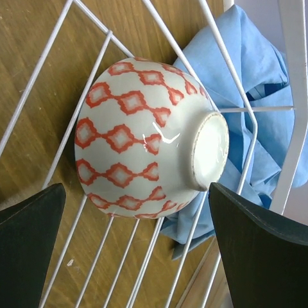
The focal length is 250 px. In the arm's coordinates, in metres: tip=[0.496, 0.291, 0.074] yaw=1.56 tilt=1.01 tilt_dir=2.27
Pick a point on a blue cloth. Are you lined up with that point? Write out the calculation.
Blue cloth: at (272, 96)
Going straight down, the gripper lands at: (135, 188)
Offset right in the image ≈ 0.174 m
Offset up in the image ≈ 0.045 m
Image right, in the arm's axes = (cos(yaw), sin(yaw)) = (cos(1.56), sin(1.56)) = (0.011, 1.000)
Image up, in the arm's axes = (-sin(yaw), cos(yaw)) = (-1.000, 0.011)
Move = offset right × image right + offset up × image up = 0.174 × (0.011, 1.000) + 0.045 × (-1.000, 0.011) = (-0.043, 0.174) m
Target = tip + move = (0.496, 0.291) + (-0.043, 0.174) = (0.453, 0.465) m
Length of the move = √((-0.043)² + 0.174²) = 0.179 m
Lined up (within 0.02 m)? 0.179 ≥ 0.02, so no
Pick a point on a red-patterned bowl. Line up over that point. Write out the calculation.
Red-patterned bowl: at (137, 135)
Going straight down, the gripper lands at: (135, 188)
Offset right in the image ≈ -0.004 m
Offset up in the image ≈ 0.034 m
Image right, in the arm's axes = (cos(yaw), sin(yaw)) = (cos(1.56), sin(1.56)) = (0.011, 1.000)
Image up, in the arm's axes = (-sin(yaw), cos(yaw)) = (-1.000, 0.011)
Move = offset right × image right + offset up × image up = -0.004 × (0.011, 1.000) + 0.034 × (-1.000, 0.011) = (-0.034, -0.004) m
Target = tip + move = (0.496, 0.291) + (-0.034, -0.004) = (0.462, 0.287) m
Length of the move = √((-0.034)² + (-0.004)²) = 0.034 m
Lined up to begin with (within 0.02 m)? 0.034 ≥ 0.02, so no
